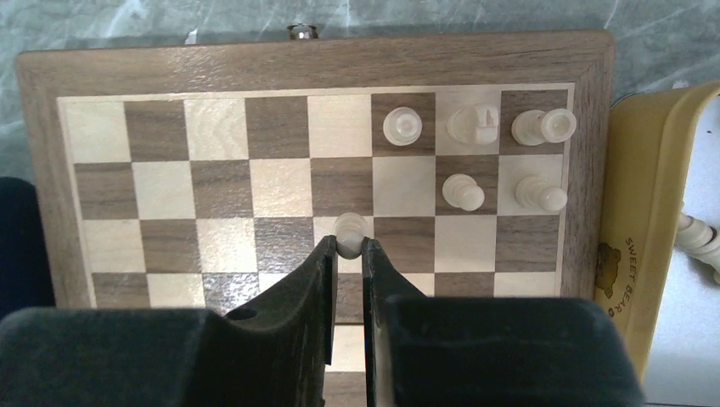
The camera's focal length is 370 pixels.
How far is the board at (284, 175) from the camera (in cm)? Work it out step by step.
Actual span ≈ 28.7 cm
Opposite edges: (38, 186), (603, 163)
Apparent span = √((603 − 38)² + (186 − 163)²) = 565 px
Distance = focal length × actual span / apparent span = 370 × 28.7 / 565 = 18.8 cm
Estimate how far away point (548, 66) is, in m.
0.170
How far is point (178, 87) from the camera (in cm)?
17.9
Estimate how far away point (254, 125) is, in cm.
18.1
